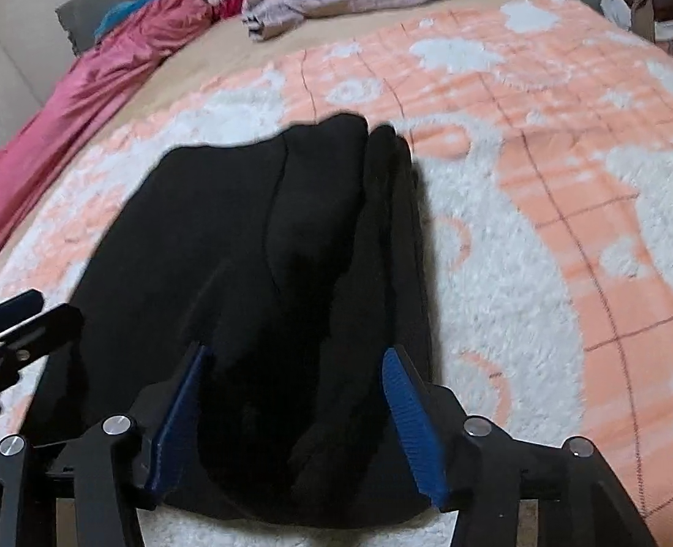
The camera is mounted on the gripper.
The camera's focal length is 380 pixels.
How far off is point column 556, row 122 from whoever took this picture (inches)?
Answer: 9.0 inches
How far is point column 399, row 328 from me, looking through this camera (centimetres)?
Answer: 14.9 centimetres
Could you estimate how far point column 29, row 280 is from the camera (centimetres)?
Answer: 34.9 centimetres
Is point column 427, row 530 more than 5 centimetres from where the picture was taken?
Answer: Yep
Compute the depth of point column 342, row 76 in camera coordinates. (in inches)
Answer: 15.7 inches
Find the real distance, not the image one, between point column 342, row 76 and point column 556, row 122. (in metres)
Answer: 0.261 metres
